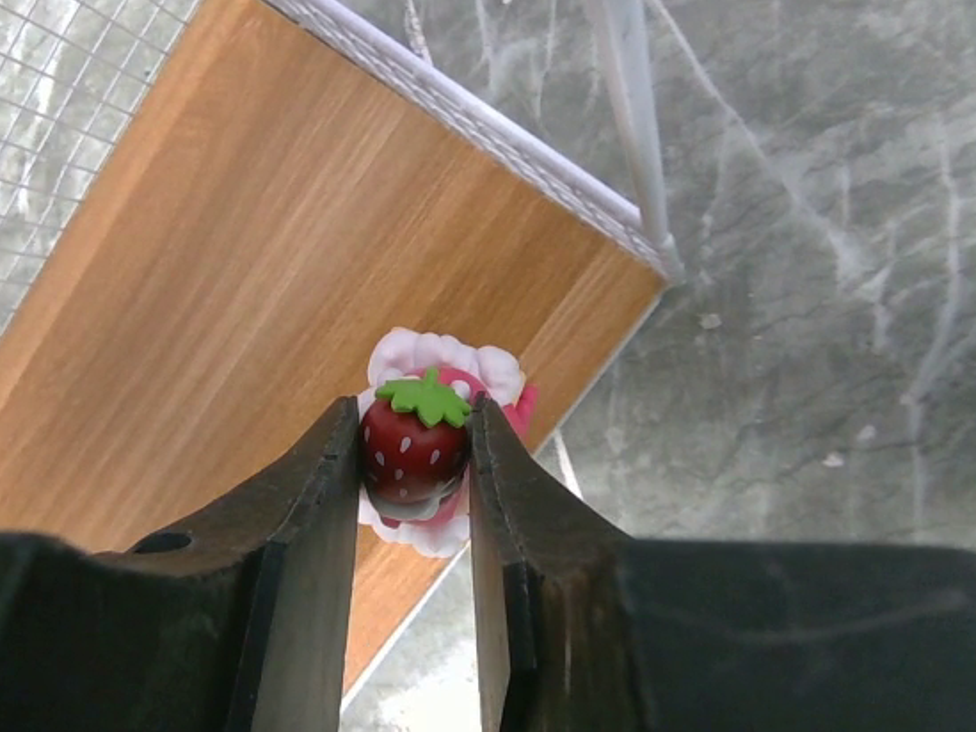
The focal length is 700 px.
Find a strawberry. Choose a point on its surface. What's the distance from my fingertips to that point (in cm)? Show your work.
Where the fingertips would meet: pixel (414, 417), depth ≈ 14.9 cm
Strawberry: pixel (416, 441), depth ≈ 13.2 cm
Forward = object depth − fingertip depth = 13.2 − 14.9 = -1.7 cm
Right of the fingertips ≈ 0.1 cm
Down from the fingertips ≈ 0.2 cm
Distance = √(forward² + right² + down²) = √((-1.7)² + 0.1² + 0.2²) = 1.7 cm
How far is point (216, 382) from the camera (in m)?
0.237
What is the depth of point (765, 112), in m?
0.196
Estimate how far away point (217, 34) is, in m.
0.244
